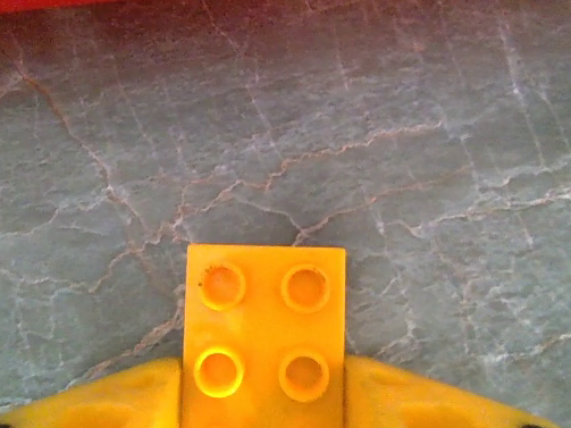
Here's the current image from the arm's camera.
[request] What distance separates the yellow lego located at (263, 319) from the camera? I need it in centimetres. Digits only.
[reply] 8.7
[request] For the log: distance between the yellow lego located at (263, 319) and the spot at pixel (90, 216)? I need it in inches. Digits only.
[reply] 1.8
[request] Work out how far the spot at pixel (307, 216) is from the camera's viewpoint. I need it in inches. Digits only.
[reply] 3.9
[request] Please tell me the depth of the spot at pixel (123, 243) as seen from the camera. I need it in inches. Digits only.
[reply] 3.9
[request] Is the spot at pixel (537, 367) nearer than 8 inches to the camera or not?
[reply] yes
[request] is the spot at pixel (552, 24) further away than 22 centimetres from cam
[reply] no
